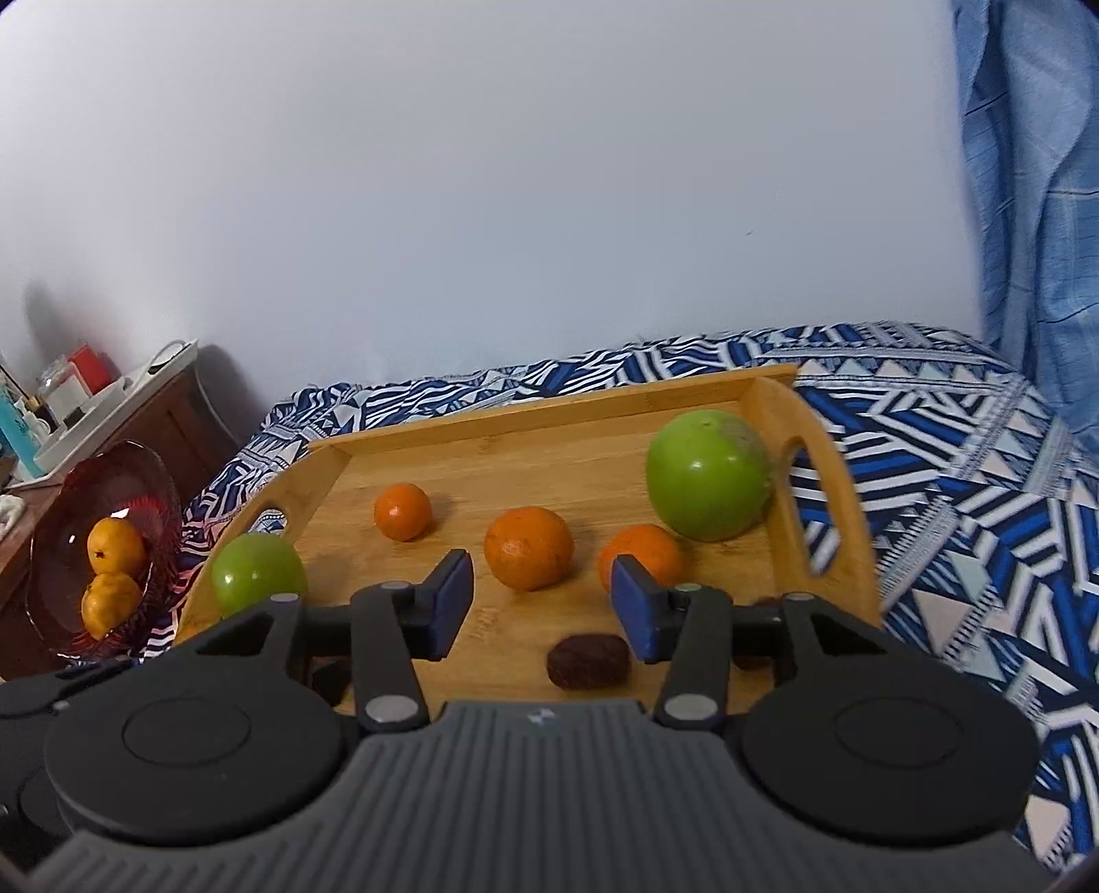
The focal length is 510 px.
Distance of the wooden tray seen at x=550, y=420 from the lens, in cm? Maybe 34.0 cm.
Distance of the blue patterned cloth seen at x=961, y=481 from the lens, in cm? Maybe 21.1 cm.
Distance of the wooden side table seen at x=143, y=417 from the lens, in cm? Maybe 48.8 cm.
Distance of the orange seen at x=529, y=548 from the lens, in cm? Maybe 21.9 cm.
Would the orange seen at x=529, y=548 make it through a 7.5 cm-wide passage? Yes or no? Yes
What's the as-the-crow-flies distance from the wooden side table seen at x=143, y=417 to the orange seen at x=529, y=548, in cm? Estimated: 55.8 cm.
